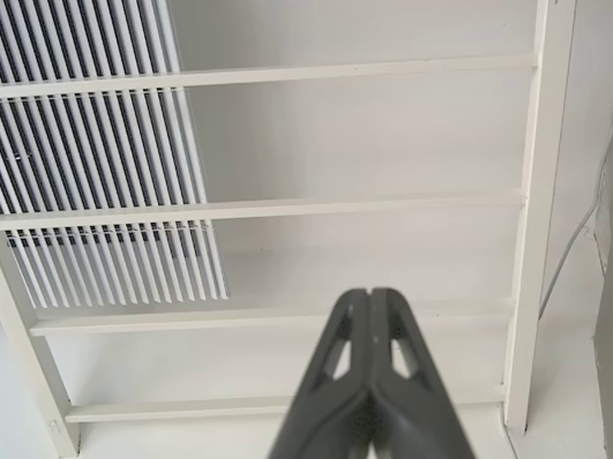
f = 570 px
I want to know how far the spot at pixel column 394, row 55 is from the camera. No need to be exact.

39 in.

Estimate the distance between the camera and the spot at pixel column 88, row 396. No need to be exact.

43 in.

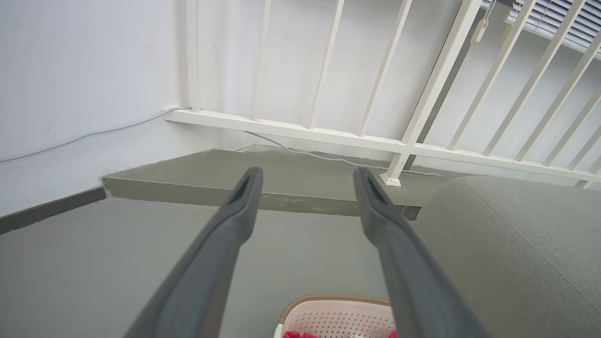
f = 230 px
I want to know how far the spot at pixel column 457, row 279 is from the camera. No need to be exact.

20 in.

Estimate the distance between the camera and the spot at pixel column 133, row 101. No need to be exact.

25 in.

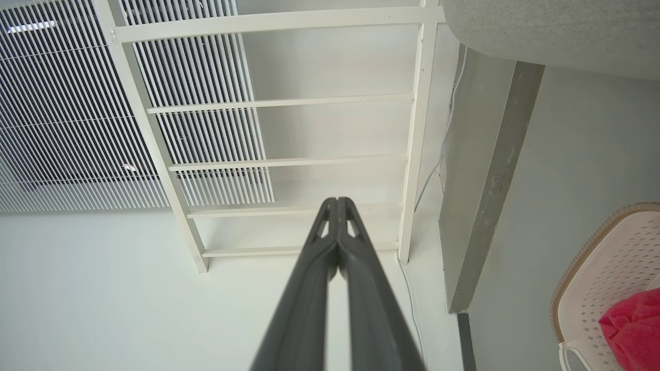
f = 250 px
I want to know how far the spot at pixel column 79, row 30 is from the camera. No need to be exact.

30 in.

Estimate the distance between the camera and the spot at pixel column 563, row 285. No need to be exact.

15 in.

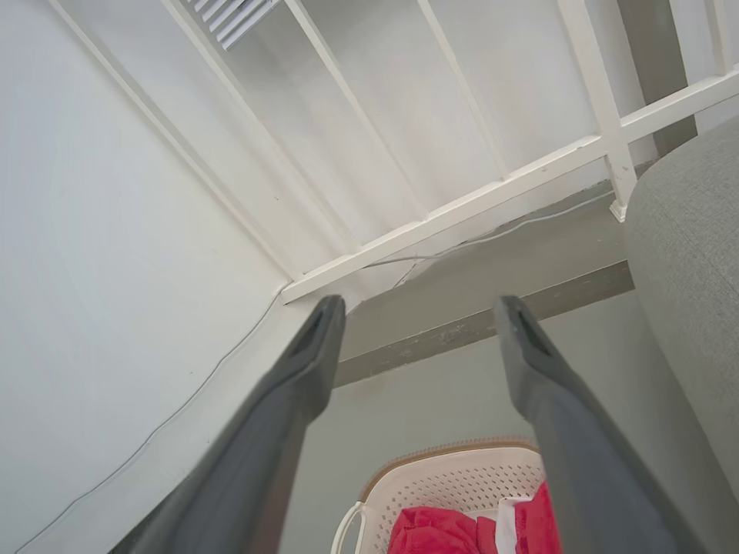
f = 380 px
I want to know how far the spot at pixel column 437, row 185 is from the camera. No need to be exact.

41 in.

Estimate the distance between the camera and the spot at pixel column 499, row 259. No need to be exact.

34 in.

